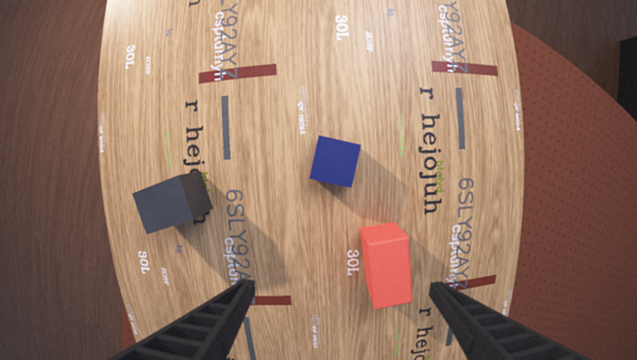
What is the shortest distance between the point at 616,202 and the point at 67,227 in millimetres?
1553

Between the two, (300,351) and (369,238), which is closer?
(369,238)

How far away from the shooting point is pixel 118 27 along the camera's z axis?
0.220 meters

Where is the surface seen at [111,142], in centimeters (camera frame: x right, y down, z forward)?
(-19.0, -3.5, 23.1)

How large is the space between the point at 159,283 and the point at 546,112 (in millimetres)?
401

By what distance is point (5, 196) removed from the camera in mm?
917

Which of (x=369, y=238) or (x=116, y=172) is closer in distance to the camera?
(x=369, y=238)

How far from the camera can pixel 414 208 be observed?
23.5cm

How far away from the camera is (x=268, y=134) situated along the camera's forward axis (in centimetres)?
23.0

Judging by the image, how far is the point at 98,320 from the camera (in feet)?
3.171

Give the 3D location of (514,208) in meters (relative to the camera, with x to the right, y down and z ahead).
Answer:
(0.179, 0.026, 0.234)

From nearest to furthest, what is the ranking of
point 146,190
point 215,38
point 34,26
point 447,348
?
point 146,190 < point 215,38 < point 447,348 < point 34,26

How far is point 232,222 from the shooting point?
237 mm

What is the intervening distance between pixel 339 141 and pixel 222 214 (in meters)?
0.111

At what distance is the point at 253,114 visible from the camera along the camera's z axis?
0.749 ft

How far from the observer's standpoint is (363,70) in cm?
22.4

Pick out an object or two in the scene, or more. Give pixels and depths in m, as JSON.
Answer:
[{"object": "block", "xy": [335, 161], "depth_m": 0.208}]

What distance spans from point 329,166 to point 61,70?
4.326 ft
